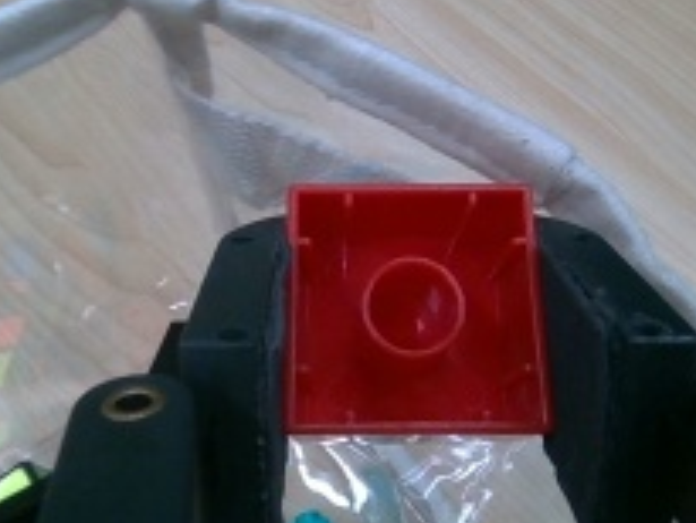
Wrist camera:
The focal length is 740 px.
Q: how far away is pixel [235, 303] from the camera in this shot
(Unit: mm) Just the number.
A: 81
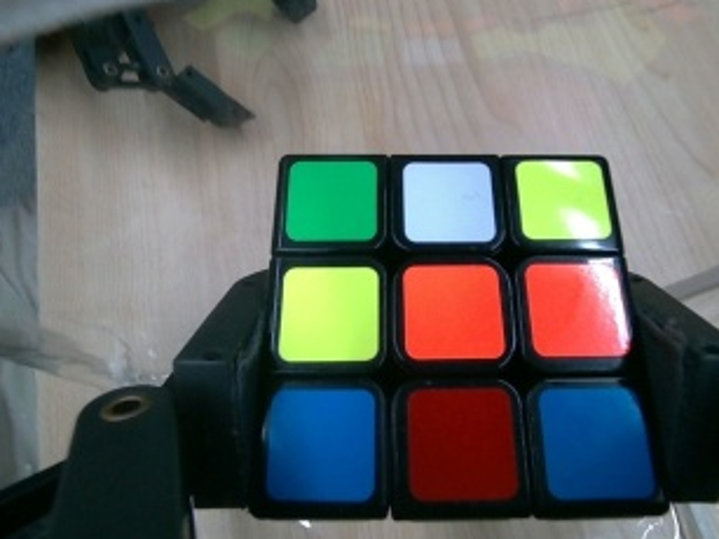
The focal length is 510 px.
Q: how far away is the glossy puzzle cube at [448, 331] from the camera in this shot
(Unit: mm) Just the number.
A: 75
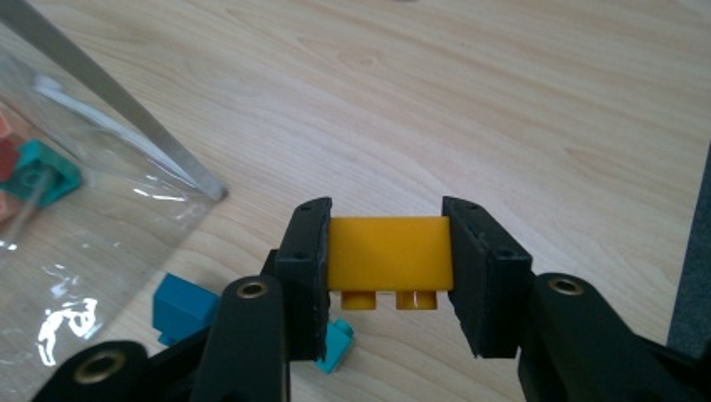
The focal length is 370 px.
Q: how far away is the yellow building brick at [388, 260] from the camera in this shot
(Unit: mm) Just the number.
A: 93
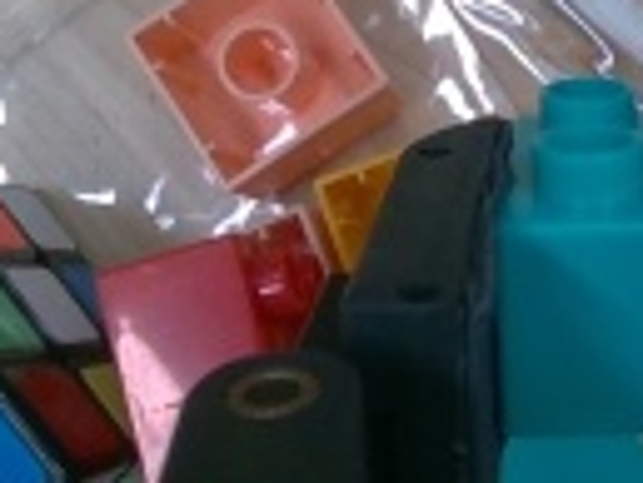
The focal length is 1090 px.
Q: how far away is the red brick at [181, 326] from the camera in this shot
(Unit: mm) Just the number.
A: 146
